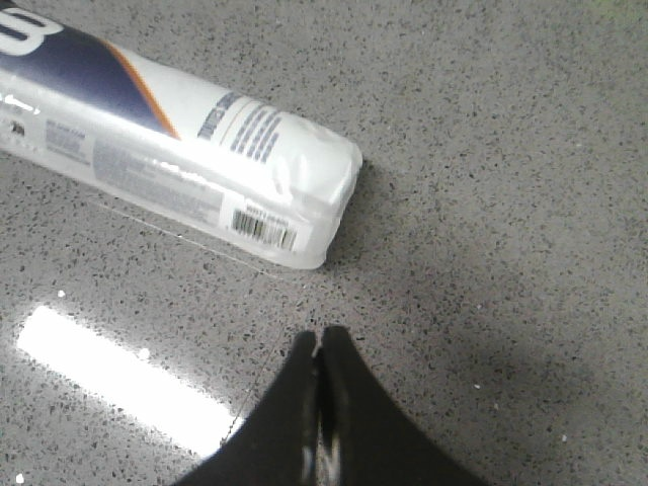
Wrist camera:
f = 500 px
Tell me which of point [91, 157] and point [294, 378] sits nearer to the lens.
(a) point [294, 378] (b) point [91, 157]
a
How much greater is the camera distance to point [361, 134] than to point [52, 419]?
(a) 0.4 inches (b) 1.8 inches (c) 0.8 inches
b
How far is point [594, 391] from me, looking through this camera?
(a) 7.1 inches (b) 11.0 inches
b
